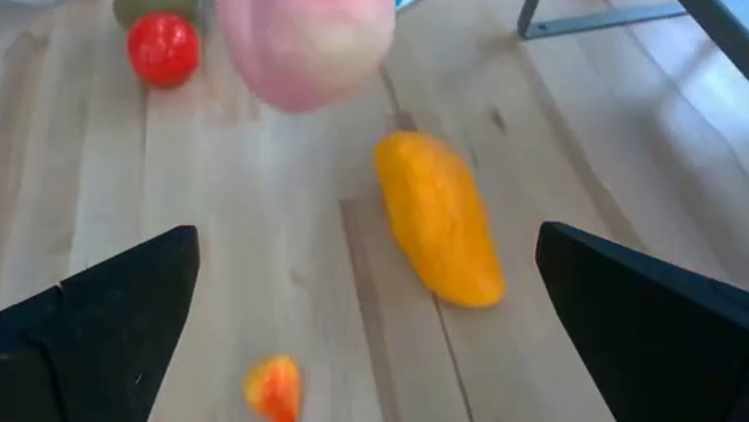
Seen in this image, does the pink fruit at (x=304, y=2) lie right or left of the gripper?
Left.
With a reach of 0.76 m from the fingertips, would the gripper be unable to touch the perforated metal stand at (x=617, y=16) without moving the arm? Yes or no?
No.
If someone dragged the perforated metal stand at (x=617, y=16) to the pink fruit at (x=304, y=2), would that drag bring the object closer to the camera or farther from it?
Closer.
